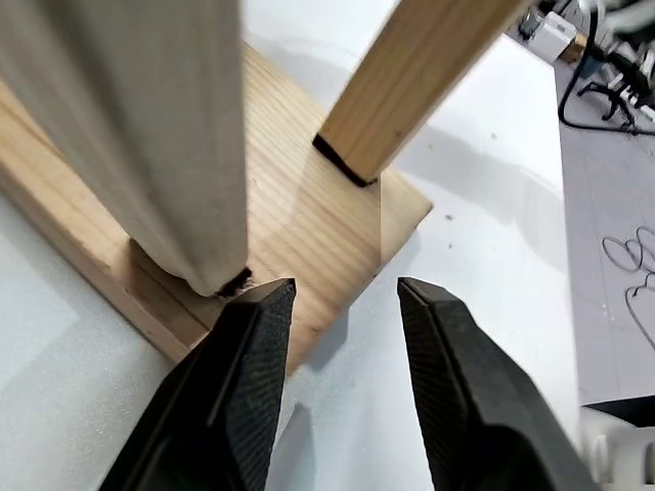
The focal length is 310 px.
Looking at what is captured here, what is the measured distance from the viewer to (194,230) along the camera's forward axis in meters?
0.074

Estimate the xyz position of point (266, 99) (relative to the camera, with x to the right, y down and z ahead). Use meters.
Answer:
(-0.040, -0.095, 0.178)

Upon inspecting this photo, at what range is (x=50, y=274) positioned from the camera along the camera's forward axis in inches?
4.57

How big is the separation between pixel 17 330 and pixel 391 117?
0.547ft

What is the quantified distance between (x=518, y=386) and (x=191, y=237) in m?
0.076

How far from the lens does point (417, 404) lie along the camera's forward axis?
0.079m

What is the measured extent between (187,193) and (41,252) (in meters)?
0.101

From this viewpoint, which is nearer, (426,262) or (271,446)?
(271,446)

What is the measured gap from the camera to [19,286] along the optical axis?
110 mm

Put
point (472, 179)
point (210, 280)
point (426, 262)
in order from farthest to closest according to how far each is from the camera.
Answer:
point (472, 179) > point (426, 262) > point (210, 280)

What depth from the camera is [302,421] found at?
0.123 meters

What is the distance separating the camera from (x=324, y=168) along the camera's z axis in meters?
0.166

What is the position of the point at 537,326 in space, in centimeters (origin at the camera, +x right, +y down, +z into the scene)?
(12.7, 3.9, 19.7)

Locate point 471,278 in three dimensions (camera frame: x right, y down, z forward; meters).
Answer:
(0.086, 0.008, 0.198)

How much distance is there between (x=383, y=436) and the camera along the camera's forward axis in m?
0.131

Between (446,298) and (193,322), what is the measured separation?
0.082 metres

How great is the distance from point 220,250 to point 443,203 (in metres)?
0.183

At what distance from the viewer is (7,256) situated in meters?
0.113

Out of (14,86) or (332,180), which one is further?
(332,180)

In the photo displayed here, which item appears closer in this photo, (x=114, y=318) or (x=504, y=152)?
(x=114, y=318)

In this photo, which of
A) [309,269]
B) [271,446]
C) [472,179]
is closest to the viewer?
[271,446]

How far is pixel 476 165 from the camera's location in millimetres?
270

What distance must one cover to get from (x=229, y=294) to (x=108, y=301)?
0.169 ft
